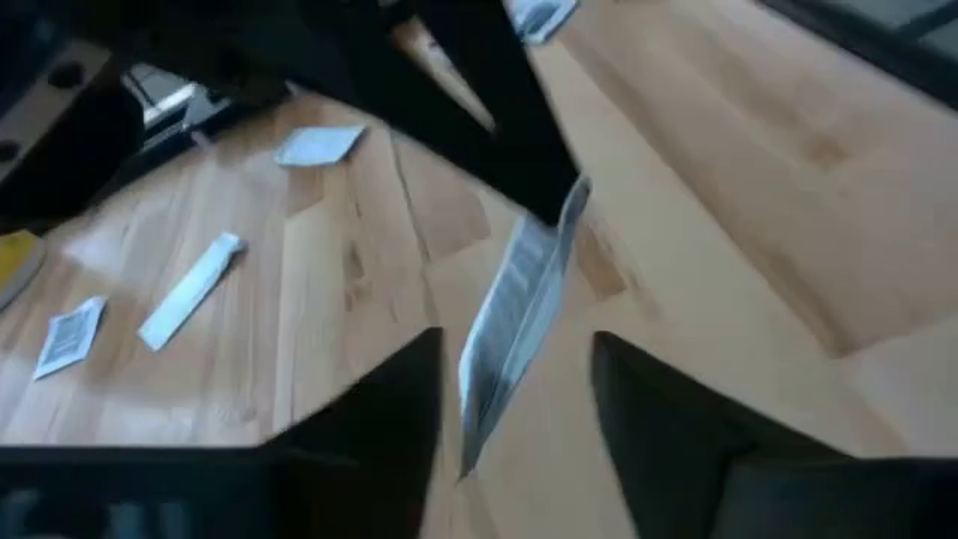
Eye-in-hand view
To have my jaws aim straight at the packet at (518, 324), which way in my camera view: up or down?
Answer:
Up
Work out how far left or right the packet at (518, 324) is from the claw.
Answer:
4 mm to the left
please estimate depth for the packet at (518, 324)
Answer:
87 mm
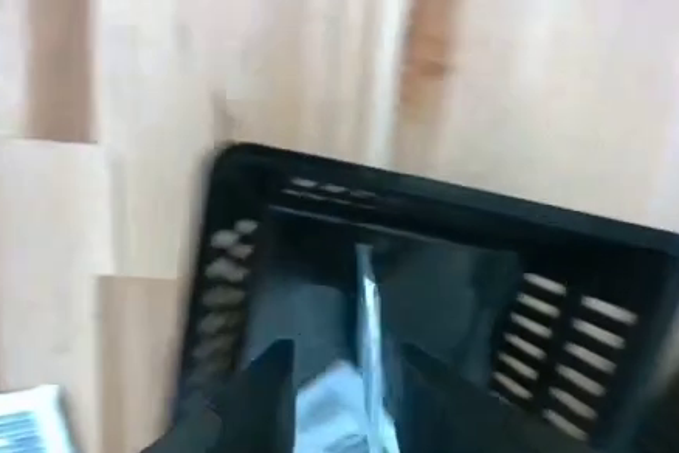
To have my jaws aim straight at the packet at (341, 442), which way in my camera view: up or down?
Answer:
Down
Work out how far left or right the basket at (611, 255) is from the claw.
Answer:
69 mm to the right
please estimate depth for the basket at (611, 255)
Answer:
129 mm
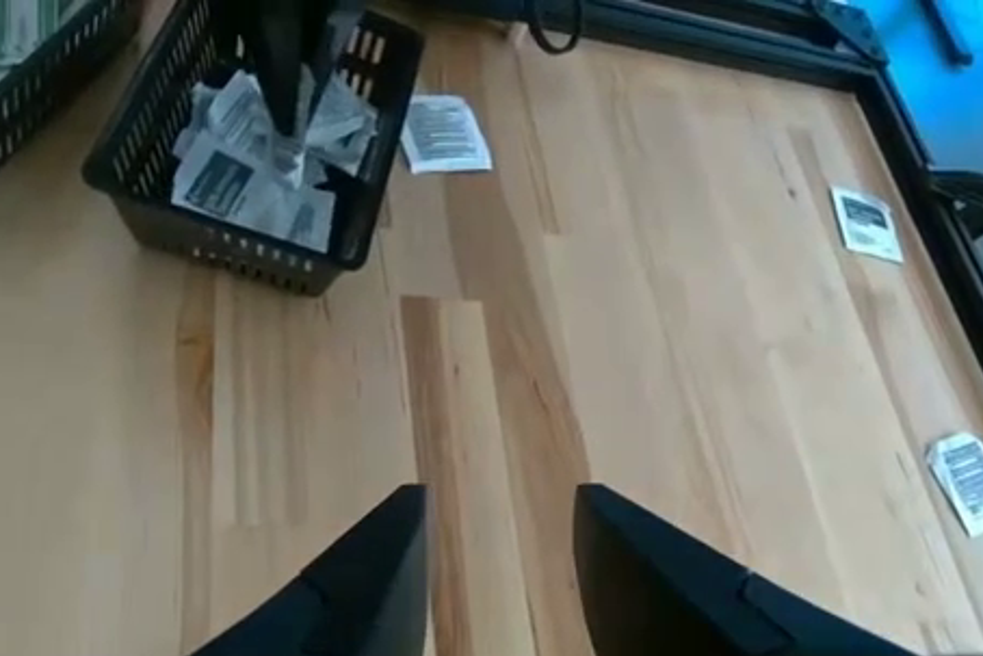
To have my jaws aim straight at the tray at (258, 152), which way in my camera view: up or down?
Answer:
Up
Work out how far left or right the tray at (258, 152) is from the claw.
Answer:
102 mm to the left
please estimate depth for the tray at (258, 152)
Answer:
337 mm
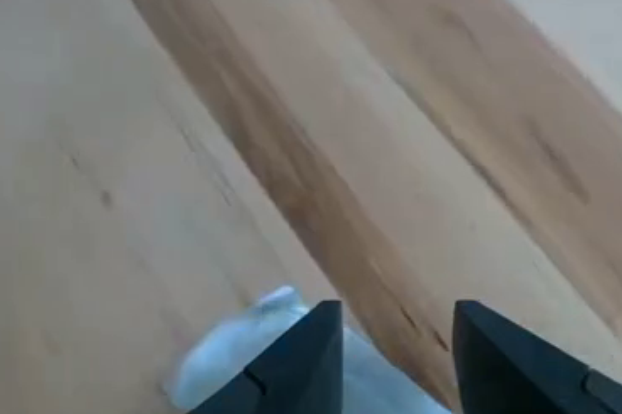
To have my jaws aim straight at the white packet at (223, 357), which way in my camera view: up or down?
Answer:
Down
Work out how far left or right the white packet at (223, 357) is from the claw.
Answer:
38 mm to the left
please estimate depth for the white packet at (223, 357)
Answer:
114 mm
